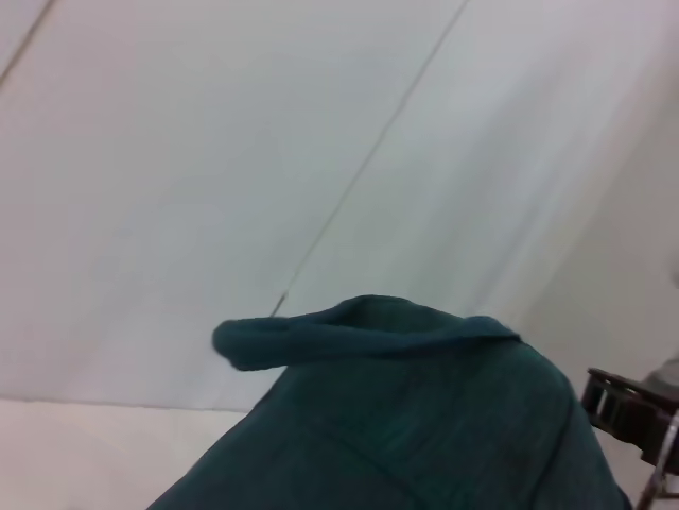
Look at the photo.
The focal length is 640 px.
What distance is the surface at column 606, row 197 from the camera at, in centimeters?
Around 170.3 centimeters.
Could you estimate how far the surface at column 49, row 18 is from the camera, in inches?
Roughly 14.4 inches.
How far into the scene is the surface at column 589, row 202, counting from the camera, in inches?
That's 62.6 inches.
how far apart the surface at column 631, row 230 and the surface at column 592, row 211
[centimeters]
roughly 11.3 centimeters
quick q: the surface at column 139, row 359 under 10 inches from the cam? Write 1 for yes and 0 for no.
0
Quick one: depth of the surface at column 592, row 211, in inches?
That's 65.7 inches.
